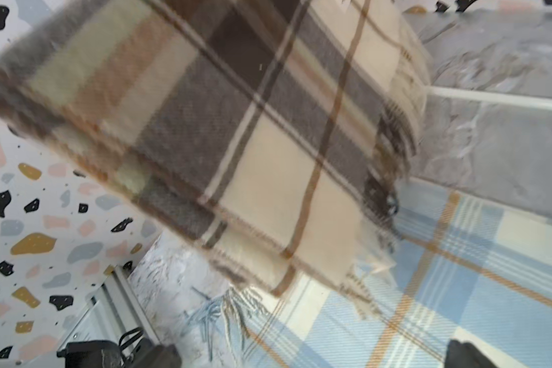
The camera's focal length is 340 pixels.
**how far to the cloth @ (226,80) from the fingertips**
16.3 cm

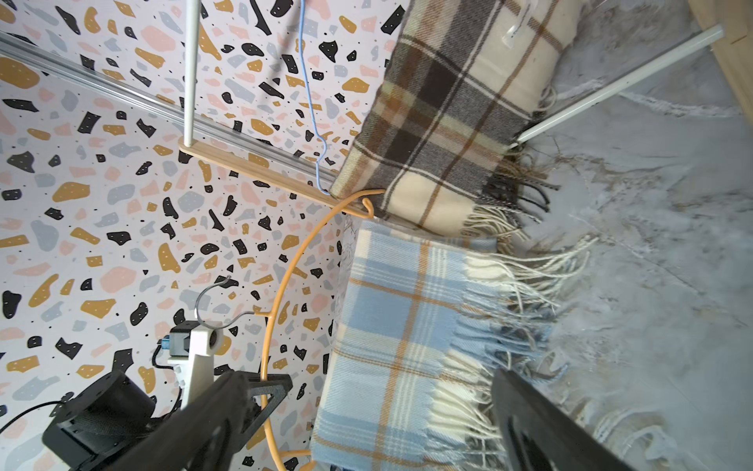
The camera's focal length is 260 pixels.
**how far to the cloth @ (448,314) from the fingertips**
31.4 cm

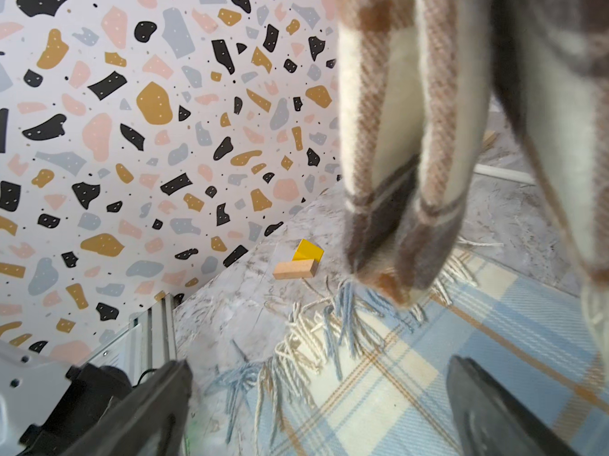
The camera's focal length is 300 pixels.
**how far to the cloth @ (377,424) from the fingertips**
23.6 cm

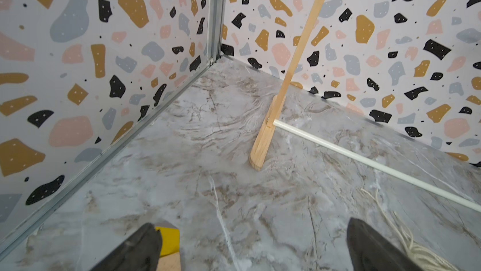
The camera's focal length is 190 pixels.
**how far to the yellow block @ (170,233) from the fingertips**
21.8 cm

